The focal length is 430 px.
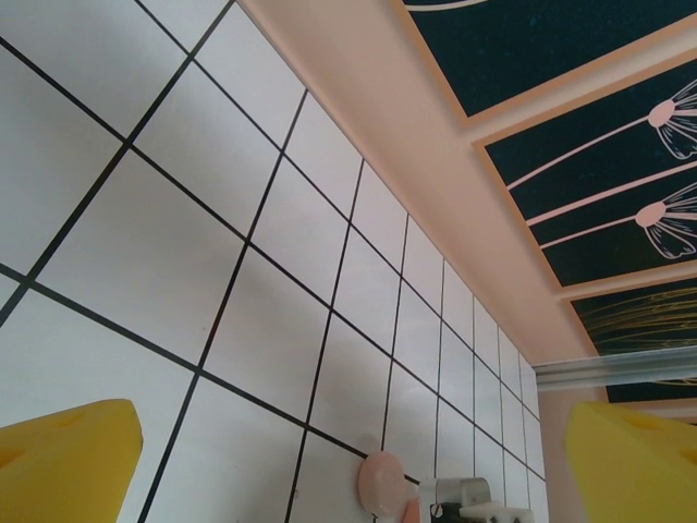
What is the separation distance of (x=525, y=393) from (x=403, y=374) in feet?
1.372

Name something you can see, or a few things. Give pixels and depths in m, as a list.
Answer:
- peach wall (436, 142): 0.496 m
- pale pink round case (381, 485): 0.336 m

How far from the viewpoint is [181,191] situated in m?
0.277

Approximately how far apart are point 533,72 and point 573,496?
706mm

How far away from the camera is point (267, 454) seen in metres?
0.280

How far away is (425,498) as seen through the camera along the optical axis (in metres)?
0.195

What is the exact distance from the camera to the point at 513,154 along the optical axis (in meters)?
0.492

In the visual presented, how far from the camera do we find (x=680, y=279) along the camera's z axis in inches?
24.15

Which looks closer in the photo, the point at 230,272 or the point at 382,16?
the point at 230,272

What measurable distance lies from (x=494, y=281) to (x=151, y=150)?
559mm

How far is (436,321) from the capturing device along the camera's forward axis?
0.535 meters

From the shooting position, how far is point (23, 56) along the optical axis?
0.722 feet

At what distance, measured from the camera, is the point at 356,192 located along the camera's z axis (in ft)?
1.501

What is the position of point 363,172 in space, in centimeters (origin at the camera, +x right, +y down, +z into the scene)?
(1.9, -10.1, 47.9)

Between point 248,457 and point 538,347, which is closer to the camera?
point 248,457

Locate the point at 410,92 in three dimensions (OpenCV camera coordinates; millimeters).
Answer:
(67, -181, 452)

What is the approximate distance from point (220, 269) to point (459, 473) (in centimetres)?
37.0

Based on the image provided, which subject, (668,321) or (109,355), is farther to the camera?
(668,321)
